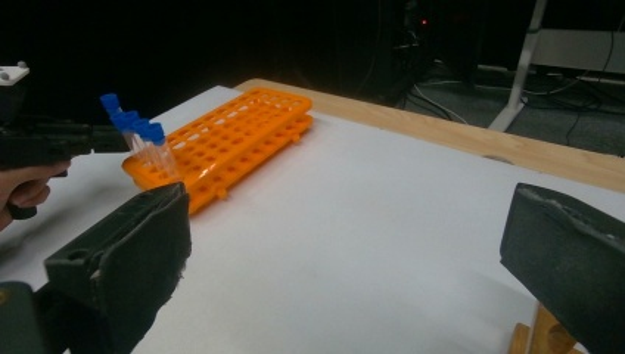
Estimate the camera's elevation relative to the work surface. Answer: 24.8 cm
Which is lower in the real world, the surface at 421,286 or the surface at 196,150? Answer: the surface at 421,286
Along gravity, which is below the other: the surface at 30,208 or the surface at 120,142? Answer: the surface at 30,208
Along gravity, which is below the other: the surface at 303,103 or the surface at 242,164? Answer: the surface at 242,164
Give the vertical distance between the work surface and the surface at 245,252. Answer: 0.0 cm
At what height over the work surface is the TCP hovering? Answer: 17.2 cm
